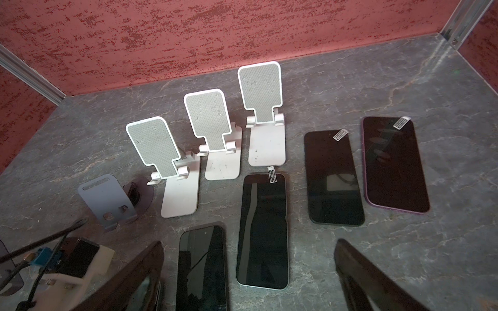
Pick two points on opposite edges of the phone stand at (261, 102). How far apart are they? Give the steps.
Real span ≈ 15.4 cm
Endpoints: (258, 64), (268, 165)
Span in the image = √((268 − 258)² + (165 − 64)²) = 101 px
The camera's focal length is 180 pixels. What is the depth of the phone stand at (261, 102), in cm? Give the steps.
Distance from the camera = focal length × real span ÷ span in the image = 180 × 15.4 ÷ 101 = 27.4 cm
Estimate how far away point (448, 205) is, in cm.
22.5
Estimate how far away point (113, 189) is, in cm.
27.6
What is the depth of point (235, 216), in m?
0.28
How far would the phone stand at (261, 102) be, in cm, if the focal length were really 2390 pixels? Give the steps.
Distance from the camera = focal length × real span ÷ span in the image = 2390 × 15.4 ÷ 101 = 364.4 cm
